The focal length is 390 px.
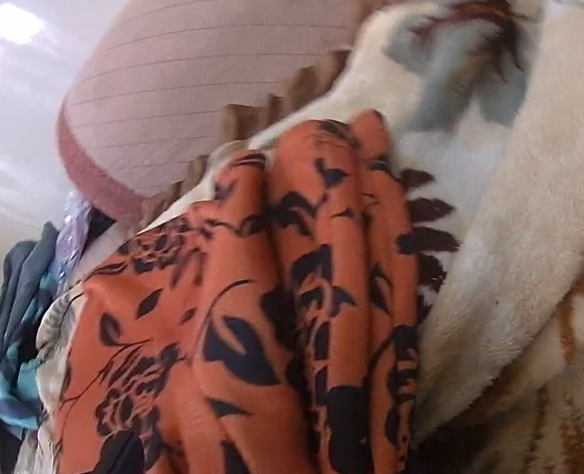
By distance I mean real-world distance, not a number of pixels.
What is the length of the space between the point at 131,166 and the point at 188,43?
170 mm

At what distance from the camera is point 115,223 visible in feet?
1.742

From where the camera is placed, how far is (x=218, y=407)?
9.3cm

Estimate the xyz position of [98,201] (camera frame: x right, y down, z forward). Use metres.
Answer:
(-0.264, -0.061, 0.485)

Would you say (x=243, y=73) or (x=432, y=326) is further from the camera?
(x=243, y=73)

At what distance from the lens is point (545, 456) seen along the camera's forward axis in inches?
3.08

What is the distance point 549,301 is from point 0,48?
898 millimetres

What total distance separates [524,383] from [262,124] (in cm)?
25.6

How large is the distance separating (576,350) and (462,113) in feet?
0.350

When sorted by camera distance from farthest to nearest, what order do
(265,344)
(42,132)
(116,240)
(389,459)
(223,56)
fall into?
(42,132)
(116,240)
(223,56)
(265,344)
(389,459)

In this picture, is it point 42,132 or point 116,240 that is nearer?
point 116,240

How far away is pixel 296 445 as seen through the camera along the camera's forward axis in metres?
0.086

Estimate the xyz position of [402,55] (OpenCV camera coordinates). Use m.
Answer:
(0.053, -0.090, 0.166)

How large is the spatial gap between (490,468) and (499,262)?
0.194 feet

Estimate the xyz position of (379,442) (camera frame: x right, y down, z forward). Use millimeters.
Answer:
(23, 48, 82)

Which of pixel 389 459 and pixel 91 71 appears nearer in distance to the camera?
pixel 389 459

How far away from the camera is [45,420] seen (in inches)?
16.05

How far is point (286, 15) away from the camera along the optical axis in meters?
0.335

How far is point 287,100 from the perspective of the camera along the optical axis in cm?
28.0

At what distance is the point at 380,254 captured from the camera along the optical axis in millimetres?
112

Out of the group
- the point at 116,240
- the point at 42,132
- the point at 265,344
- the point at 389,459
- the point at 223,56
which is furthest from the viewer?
the point at 42,132

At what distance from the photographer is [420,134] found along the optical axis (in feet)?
0.515

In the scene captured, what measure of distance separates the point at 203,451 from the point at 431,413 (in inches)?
2.60
